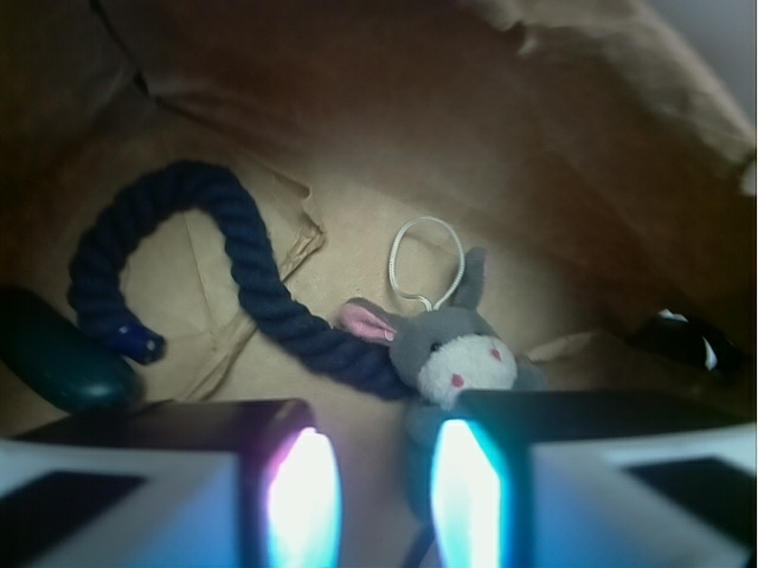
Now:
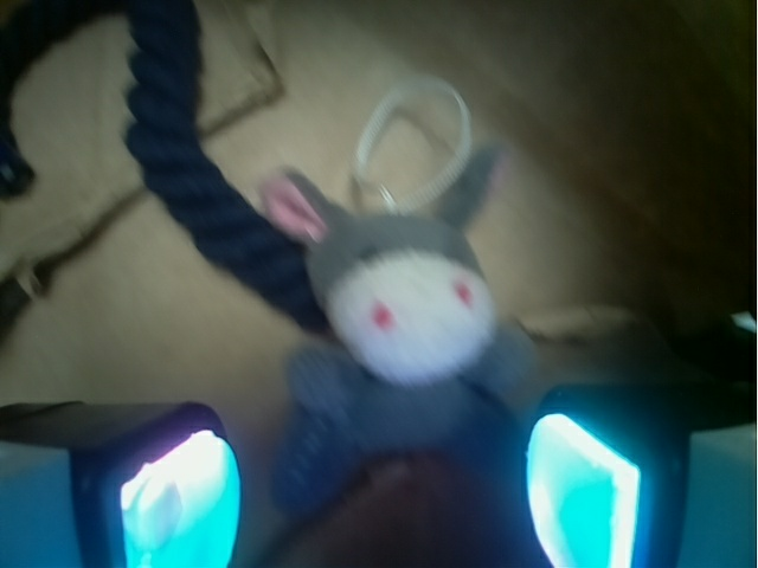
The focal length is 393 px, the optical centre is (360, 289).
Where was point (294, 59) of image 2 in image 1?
[327, 217]
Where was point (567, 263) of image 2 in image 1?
[542, 306]
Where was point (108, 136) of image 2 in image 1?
[213, 300]
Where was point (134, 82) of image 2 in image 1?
[234, 263]
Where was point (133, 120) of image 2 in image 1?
[239, 289]
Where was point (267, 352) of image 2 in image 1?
[363, 421]
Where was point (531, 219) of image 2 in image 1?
[510, 283]
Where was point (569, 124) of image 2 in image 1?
[518, 220]
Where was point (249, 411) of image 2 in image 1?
[362, 466]
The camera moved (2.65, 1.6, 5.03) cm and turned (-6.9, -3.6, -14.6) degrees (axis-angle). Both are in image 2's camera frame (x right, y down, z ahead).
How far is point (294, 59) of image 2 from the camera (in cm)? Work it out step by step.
Same point in image 1: (327, 217)
Lens distortion: small
With the camera's turn undone = (327, 217) rotated by (6.9, 3.6, 14.6) degrees = (377, 164)
Shift in y = 164 - 59 = 105 px
Pixels from centre = 164 - 289 = -125 px
Depth = (focal length * move down - pixels from centre * move ahead) / shift = (393 * 1.6 - (-125) * 5.03) / 105 = (628.8 - (-628.75)) / 105 = 1257.55 / 105 = 12.0 cm
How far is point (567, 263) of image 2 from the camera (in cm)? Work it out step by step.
Same point in image 1: (542, 306)
Lens distortion: small
With the camera's turn undone = (542, 306) rotated by (6.9, 3.6, 14.6) degrees = (567, 309)
Shift in y = 309 - 263 = 46 px
Pixels from centre = 309 - 289 = 20 px
Depth = (focal length * move down - pixels from centre * move ahead) / shift = (393 * 1.6 - 20 * 5.03) / 46 = (628.8 - 100.6) / 46 = 528.2 / 46 = 11.5 cm
